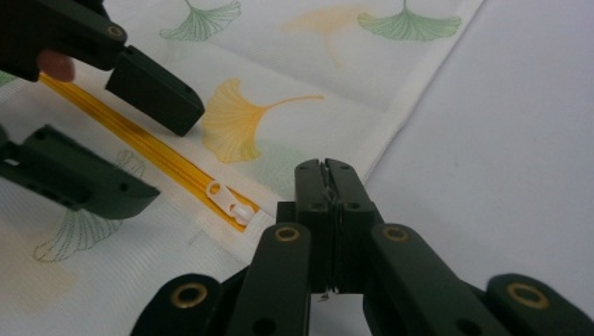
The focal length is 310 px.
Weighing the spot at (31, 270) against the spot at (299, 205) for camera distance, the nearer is the spot at (299, 205).
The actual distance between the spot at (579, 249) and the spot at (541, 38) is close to 11 centimeters.
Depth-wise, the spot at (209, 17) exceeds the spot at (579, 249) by 9 centimeters.
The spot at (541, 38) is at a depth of 16 centimeters.
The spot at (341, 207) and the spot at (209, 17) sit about 18 centimeters from each other.
